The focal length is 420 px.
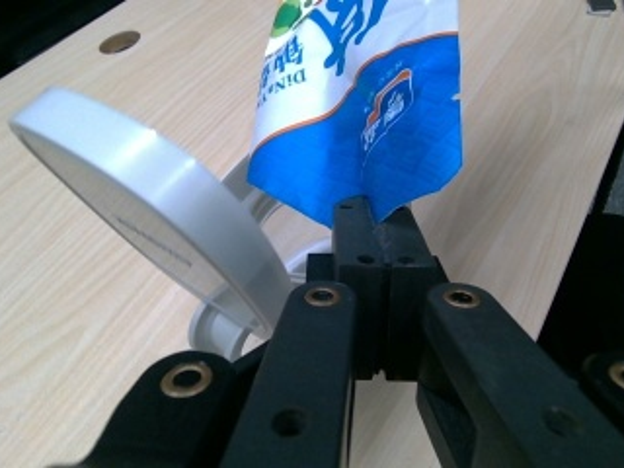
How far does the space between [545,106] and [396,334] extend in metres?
0.31

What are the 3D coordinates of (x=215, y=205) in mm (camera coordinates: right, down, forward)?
(-18, -5, 83)

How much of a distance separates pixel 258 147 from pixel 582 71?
0.32 meters

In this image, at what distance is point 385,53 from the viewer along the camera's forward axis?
12.3 cm

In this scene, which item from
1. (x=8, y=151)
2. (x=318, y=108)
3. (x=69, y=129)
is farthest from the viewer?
(x=8, y=151)

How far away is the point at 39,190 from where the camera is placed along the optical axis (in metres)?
0.37

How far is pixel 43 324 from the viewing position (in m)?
0.28

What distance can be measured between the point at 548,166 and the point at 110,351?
0.31 meters

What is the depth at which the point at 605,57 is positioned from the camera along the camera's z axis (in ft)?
1.11

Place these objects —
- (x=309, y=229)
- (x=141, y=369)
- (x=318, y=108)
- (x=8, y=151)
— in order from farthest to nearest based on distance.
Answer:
1. (x=8, y=151)
2. (x=309, y=229)
3. (x=141, y=369)
4. (x=318, y=108)

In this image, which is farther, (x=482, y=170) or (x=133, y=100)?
(x=133, y=100)

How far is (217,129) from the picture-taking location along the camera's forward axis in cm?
37.4

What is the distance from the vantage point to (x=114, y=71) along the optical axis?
0.47 m

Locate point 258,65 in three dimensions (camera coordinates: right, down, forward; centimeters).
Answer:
(-5.3, -16.8, 42.5)

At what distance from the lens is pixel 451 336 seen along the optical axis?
0.07m

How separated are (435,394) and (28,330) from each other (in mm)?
292

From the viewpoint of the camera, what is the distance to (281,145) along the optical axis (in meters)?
0.16

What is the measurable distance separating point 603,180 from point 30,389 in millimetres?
390

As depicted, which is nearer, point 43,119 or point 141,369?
point 43,119

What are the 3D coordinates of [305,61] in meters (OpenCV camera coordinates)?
(-0.002, -0.063, 0.156)

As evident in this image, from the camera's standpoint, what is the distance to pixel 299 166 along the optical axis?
0.500ft

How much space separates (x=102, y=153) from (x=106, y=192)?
0.66 inches

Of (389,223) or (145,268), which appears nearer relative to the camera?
(389,223)
